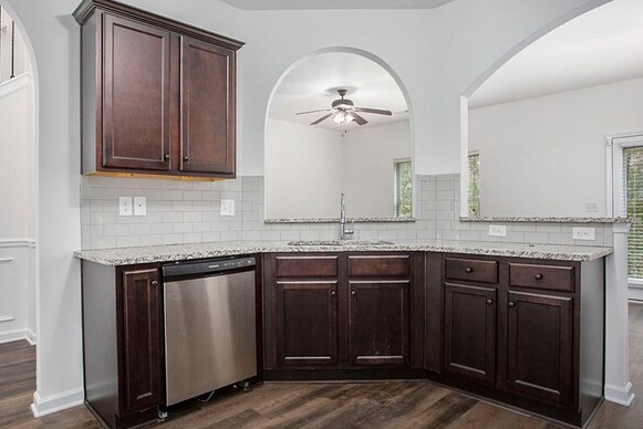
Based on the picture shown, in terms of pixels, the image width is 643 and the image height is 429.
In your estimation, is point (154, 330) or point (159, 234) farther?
point (159, 234)

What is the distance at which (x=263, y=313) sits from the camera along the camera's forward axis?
108 inches

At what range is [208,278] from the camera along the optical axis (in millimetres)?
2419

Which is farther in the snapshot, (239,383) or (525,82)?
(525,82)

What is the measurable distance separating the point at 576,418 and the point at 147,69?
3030 millimetres

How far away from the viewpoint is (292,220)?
3.20 meters

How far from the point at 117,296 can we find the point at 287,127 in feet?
19.4

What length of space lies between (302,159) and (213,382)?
5.83 metres

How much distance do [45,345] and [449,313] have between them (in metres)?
2.40

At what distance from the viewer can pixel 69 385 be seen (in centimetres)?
248

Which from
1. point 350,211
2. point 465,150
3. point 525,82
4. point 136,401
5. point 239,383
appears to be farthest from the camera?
point 350,211

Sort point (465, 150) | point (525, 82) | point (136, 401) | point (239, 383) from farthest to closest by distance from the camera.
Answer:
point (525, 82) > point (465, 150) > point (239, 383) > point (136, 401)

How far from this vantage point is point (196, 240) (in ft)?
9.89

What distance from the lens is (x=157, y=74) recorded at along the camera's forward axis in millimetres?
2501

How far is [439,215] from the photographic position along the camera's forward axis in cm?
321

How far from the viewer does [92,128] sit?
235cm

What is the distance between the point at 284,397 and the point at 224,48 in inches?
89.6

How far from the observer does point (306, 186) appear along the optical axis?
797 centimetres

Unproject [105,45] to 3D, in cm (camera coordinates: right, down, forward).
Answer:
(-118, -93, 231)

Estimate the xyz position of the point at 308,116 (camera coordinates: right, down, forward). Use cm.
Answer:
(-23, -172, 745)

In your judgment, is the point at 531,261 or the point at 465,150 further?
the point at 465,150

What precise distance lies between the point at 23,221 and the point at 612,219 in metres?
4.46

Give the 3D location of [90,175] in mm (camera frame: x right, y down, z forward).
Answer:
(-1384, -235, 2521)
